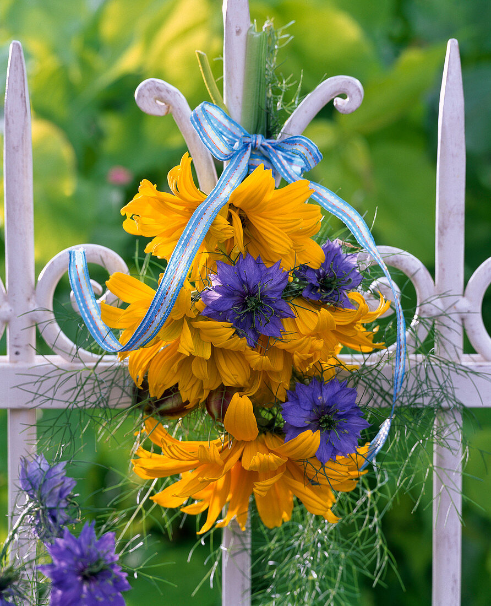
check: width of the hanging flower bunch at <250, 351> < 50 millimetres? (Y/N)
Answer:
N
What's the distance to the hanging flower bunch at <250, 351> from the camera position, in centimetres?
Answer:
39.7 centimetres
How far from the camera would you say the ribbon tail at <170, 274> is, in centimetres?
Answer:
39.2 centimetres
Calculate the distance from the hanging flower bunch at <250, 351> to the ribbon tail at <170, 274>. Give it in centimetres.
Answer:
5.4 centimetres
